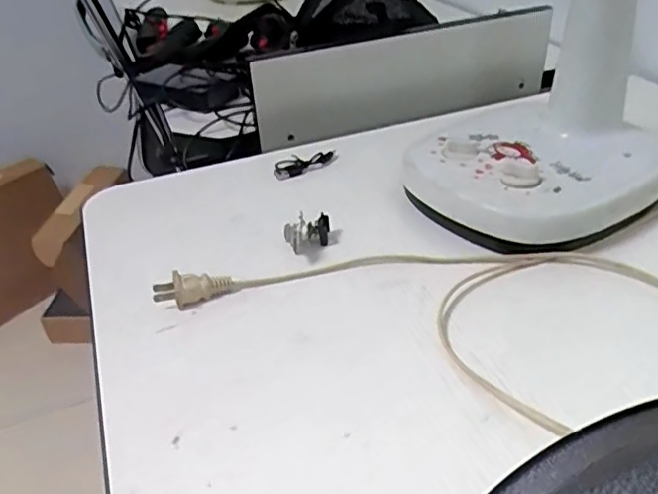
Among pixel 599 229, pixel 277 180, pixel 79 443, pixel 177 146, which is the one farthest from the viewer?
pixel 79 443

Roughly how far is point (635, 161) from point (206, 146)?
44.1cm

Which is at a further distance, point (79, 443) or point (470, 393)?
point (79, 443)

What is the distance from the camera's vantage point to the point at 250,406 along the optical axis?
13.97 inches

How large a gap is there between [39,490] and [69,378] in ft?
0.794

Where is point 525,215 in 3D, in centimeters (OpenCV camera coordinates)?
(14.8, -2.3, 44.8)

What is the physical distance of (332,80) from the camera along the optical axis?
679mm

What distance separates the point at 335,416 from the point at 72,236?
3.583ft

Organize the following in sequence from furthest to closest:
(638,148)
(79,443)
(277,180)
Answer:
(79,443) > (277,180) > (638,148)

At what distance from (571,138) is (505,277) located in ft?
0.550

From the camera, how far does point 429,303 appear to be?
0.420 m

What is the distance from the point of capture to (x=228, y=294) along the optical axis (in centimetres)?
44.1

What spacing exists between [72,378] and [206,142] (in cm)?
88.0

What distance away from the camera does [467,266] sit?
45.5 cm

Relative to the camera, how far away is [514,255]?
0.457 meters

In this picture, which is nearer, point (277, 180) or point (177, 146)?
point (277, 180)

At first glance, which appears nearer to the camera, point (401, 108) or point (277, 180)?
point (277, 180)

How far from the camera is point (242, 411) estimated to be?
351 millimetres

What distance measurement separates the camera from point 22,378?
4.422 feet

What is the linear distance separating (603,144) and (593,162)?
0.035 m

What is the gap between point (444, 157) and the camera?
50.3 cm

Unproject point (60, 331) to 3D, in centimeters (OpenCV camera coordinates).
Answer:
(-62.2, 19.7, 138.3)

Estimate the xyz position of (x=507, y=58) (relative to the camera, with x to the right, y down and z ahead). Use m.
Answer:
(0.228, -0.241, 0.760)
